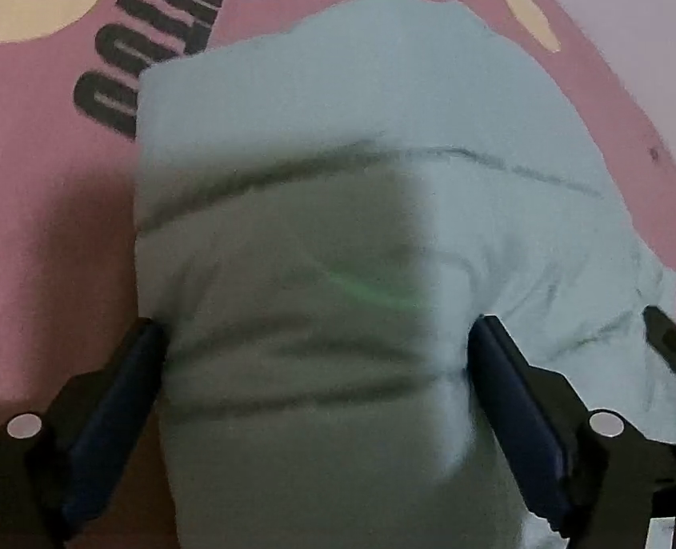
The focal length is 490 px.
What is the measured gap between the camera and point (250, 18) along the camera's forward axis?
17.7 cm

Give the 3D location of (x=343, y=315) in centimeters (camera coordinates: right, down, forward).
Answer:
(0.1, 0.8, 10.0)

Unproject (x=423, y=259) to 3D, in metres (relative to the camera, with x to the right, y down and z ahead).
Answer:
(0.018, -0.003, 0.103)

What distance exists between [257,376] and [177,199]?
47 millimetres

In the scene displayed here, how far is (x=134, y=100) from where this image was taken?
0.445ft

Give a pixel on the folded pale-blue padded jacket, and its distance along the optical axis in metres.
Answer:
(366,196), 0.107 metres

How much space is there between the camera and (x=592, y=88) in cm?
49.0

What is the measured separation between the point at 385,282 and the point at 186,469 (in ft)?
0.203

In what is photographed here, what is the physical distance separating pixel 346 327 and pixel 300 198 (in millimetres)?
30

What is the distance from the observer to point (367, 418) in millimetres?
95

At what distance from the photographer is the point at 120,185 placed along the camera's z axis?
0.127m

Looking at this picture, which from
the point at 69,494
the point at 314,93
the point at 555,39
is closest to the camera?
the point at 69,494

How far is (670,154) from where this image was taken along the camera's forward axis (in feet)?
2.645

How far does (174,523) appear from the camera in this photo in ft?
0.374

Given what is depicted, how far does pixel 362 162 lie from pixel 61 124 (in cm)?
8.5

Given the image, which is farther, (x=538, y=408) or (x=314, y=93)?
(x=314, y=93)

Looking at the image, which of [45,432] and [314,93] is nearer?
[45,432]

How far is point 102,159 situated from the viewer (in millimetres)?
124
